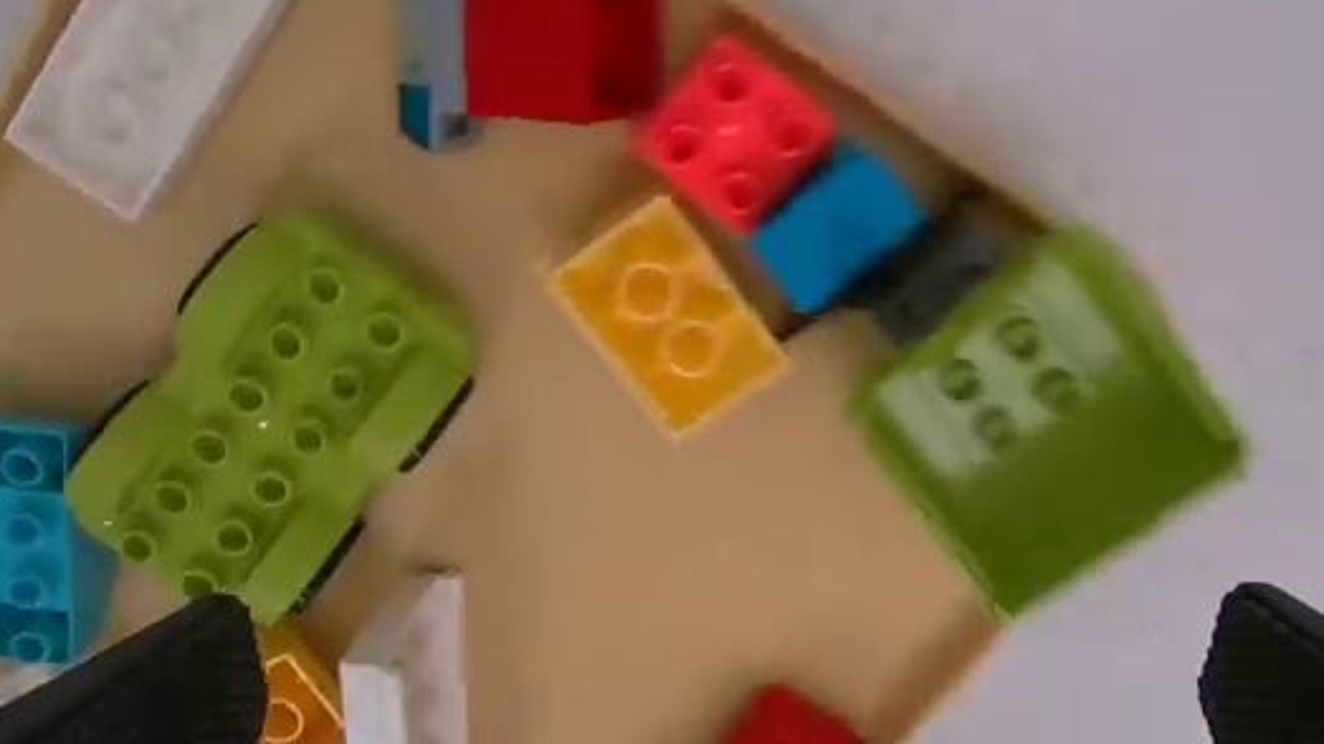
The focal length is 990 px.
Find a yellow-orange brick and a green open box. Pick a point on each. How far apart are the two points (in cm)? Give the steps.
Yellow-orange brick: at (664, 320), depth ~ 22.7 cm
Green open box: at (1056, 421), depth ~ 21.7 cm
Offset in the image plane ~ 9.0 cm
Depth offset = 22.7 - 21.7 = 1.0 cm
Distance = sqrt(offset in the image plane**2 + depth offset**2) = sqrt(9.0**2 + 1.0**2) = 9.1 cm
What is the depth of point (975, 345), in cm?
20.9
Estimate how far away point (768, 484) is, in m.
0.26
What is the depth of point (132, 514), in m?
0.23
